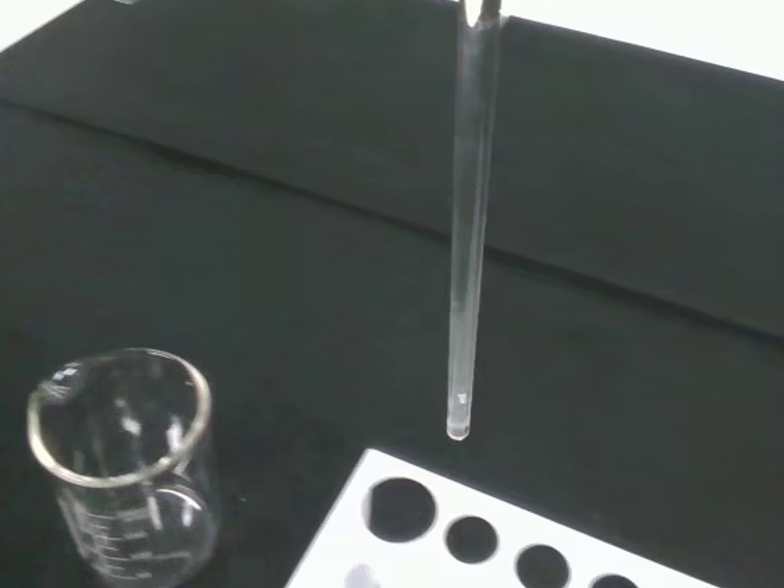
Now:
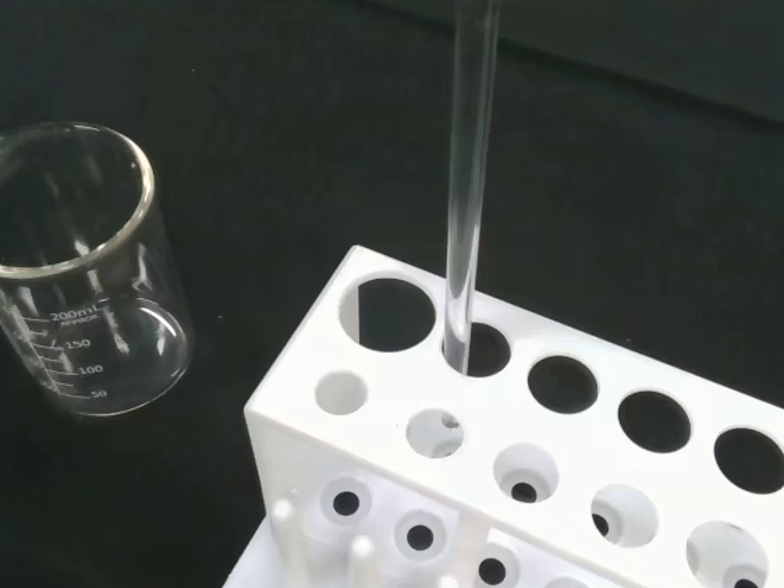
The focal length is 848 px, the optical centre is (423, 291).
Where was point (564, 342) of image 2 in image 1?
[543, 532]
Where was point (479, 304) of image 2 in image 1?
[474, 500]
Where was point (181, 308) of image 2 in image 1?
[214, 494]
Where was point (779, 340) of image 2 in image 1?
[727, 513]
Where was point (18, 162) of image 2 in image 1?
[89, 380]
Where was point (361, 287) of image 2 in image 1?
[376, 487]
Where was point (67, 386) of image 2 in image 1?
[118, 569]
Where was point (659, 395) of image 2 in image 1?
[621, 578]
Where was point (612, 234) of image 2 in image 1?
[581, 417]
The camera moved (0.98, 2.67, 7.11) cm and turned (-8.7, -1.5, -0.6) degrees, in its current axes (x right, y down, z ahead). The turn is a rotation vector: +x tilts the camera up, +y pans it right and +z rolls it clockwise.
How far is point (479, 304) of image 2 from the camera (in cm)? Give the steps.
Same point in image 1: (474, 500)
Lens distortion: small
With the camera's turn undone = (474, 500) rotated by (8.7, 1.5, 0.6) degrees = (493, 368)
Shift in y = 368 - 304 = 64 px
Pixels from centre = 368 - 291 = 77 px
Depth = (focal length × move down - pixels from centre × move ahead) / shift = (848 × 2.67 - 77 × 7.11) / 64 = (2264.16 - 547.47) / 64 = 1716.69 / 64 = 26.8 cm
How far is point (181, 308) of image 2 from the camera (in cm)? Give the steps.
Same point in image 1: (214, 494)
Lens distortion: small
With the camera's turn undone = (214, 494) rotated by (8.7, 1.5, 0.6) degrees = (241, 359)
Shift in x = 241 - 181 = 60 px
Pixels from centre = 241 - 423 = -182 px
Depth = (focal length × move right - pixels from centre × move ahead) / shift = (848 × 0.98 - (-182) × 7.11) / 60 = (831.04 - (-1294.02)) / 60 = 2125.06 / 60 = 35.4 cm
